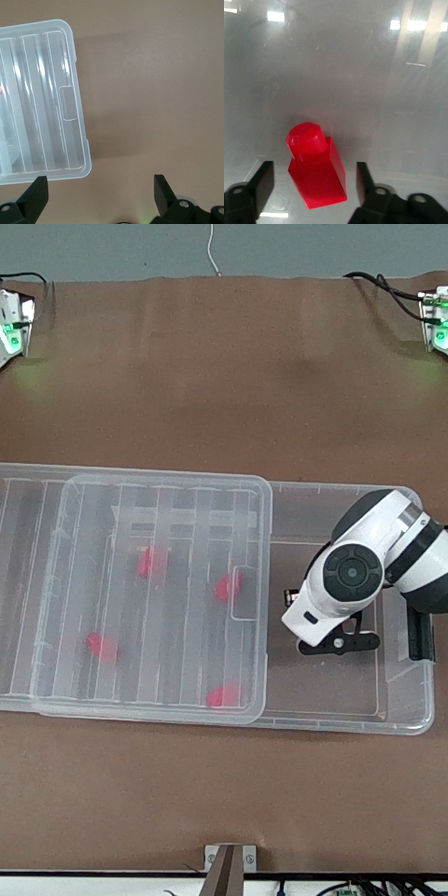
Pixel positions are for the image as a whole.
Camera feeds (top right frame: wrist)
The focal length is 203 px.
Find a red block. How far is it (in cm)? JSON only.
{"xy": [315, 175], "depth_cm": 13.5}
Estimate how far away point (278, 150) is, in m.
0.171
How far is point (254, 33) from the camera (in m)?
0.141
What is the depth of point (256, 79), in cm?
15.2
